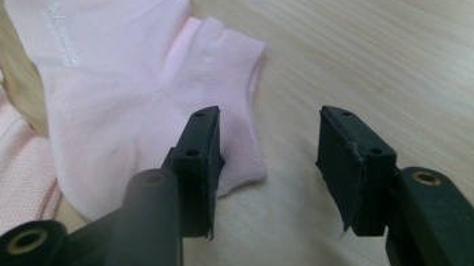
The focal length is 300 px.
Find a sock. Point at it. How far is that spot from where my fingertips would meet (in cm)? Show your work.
Where the fingertips would meet: at (267, 129), depth ≈ 11.2 cm
Sock: at (139, 64), depth ≈ 13.9 cm
Forward = object depth − fingertip depth = 13.9 − 11.2 = 2.7 cm
Right of the fingertips ≈ -5.8 cm
Down from the fingertips ≈ -2.9 cm
Straight-line distance = √(forward² + right² + down²) = √(2.7² + (-5.8)² + (-2.9)²) = 7.0 cm
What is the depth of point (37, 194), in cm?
10.4
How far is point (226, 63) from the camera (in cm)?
13.6
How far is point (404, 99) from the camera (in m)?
0.130
